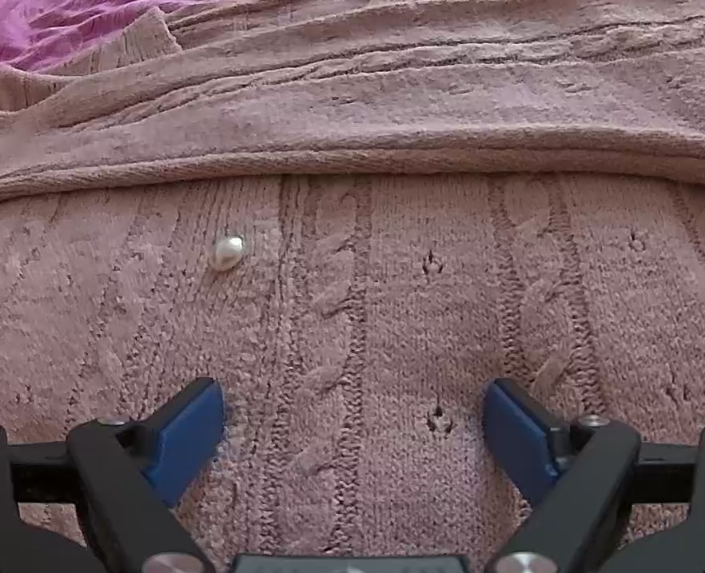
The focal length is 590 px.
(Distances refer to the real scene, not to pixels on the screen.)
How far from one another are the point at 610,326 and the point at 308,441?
3.59 inches

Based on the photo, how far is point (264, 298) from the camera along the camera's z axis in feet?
0.629

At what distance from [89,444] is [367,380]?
94 millimetres

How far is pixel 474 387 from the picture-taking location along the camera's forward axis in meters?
0.160

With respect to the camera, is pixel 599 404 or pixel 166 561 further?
pixel 599 404

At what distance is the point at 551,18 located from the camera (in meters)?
0.265

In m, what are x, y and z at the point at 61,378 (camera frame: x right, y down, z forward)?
(-0.099, 0.032, 0.185)

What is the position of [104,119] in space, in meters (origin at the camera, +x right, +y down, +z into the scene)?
(-0.131, -0.086, 0.286)

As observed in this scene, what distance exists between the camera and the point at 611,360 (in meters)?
0.155

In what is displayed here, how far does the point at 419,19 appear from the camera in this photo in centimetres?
27.6

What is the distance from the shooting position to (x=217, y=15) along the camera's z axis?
0.337 meters

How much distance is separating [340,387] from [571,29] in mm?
208

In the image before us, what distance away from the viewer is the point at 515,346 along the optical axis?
165 mm

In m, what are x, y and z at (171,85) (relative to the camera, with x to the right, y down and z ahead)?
(-0.093, -0.103, 0.285)

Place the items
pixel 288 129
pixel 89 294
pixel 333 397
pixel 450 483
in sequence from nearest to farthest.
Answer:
pixel 450 483 < pixel 333 397 < pixel 89 294 < pixel 288 129

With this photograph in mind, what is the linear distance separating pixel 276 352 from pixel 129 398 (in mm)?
49

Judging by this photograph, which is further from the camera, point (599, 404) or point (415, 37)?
point (415, 37)

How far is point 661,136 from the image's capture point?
18.9 cm

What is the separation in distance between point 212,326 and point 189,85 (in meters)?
0.155

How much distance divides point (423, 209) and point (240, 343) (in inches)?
3.08

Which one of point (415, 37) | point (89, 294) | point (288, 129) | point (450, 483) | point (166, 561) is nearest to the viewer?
point (166, 561)

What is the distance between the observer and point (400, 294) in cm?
18.5

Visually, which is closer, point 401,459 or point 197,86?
point 401,459
